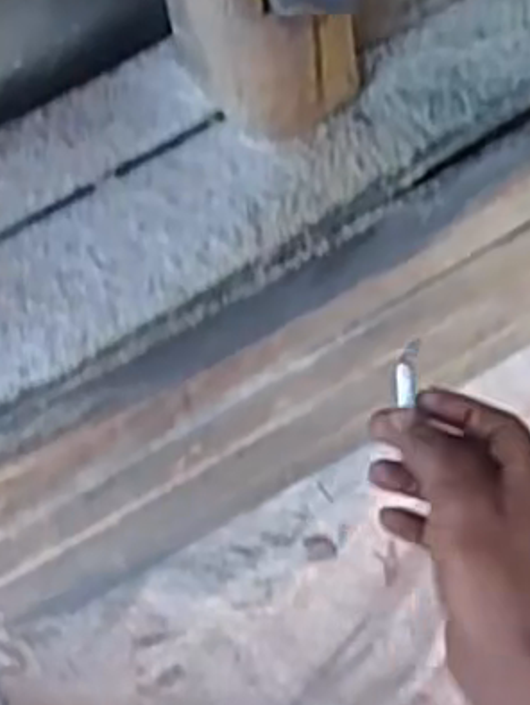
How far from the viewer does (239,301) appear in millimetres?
947

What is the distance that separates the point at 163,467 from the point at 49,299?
32.5cm

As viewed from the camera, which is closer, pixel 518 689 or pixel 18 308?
pixel 518 689

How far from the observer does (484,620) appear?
48.5cm

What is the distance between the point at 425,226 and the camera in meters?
1.030

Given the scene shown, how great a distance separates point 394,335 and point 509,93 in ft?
1.096

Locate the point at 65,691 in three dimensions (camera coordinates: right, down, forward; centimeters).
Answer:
(-26.2, 44.5, 142.8)

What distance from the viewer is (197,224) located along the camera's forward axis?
3.089 feet

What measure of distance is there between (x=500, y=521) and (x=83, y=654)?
3.511 feet

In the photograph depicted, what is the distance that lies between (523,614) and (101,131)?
662 millimetres

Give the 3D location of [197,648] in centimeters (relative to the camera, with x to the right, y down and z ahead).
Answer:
(-9.4, 40.8, 152.2)

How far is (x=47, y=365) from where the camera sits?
89.3cm

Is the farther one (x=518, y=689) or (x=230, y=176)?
(x=230, y=176)

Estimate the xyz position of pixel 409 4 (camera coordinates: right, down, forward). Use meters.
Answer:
(0.130, -0.323, 1.059)

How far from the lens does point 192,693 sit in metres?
1.510

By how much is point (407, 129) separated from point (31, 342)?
373mm

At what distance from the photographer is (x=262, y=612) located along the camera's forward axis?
61.10 inches

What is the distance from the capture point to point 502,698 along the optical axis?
0.475m

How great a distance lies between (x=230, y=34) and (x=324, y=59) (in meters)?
0.082

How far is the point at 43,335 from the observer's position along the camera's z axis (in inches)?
35.54
